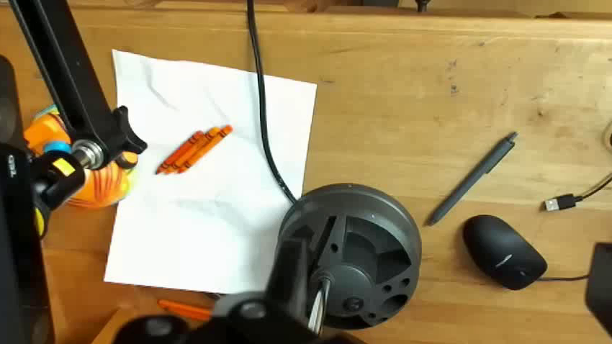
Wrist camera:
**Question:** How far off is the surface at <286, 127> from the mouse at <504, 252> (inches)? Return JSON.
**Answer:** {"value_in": 11}

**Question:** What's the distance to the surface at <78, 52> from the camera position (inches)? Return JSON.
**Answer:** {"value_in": 13}

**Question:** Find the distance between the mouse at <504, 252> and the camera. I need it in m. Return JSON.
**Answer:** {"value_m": 0.56}

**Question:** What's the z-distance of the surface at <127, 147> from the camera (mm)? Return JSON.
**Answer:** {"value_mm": 364}

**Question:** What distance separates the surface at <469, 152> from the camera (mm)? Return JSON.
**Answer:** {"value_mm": 553}

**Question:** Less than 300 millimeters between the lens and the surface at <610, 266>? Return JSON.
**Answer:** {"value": true}

